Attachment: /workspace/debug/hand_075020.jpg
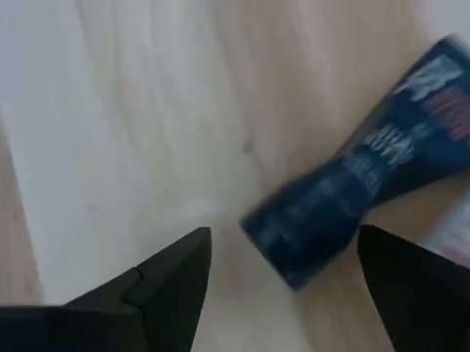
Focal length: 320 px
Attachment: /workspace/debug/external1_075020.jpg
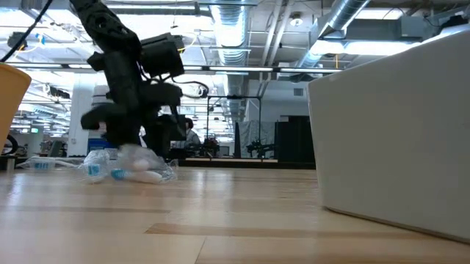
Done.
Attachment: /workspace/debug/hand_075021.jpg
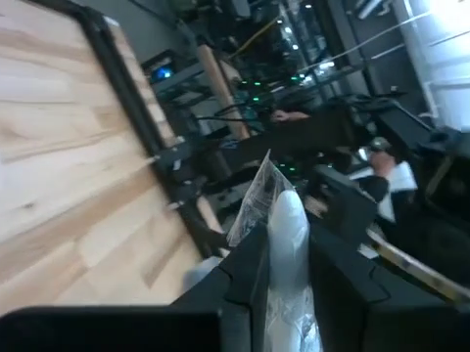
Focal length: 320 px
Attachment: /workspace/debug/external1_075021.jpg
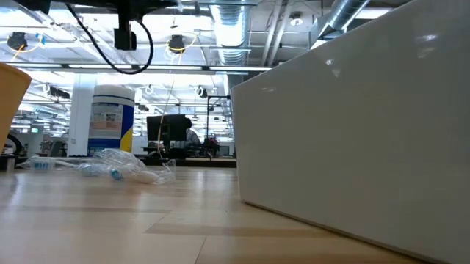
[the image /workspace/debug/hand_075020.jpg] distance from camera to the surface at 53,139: 5 inches
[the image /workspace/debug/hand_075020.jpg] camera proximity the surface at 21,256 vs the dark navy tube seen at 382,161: The dark navy tube seen at 382,161
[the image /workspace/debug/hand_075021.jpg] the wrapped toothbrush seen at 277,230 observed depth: 4 inches
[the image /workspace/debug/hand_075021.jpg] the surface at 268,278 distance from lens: 4 inches
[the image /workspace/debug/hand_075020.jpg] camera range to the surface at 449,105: 4 inches
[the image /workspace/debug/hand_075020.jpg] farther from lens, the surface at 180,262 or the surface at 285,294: The surface at 285,294
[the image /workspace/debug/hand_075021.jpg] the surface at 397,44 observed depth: 167 inches
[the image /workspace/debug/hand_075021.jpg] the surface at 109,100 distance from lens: 25 inches
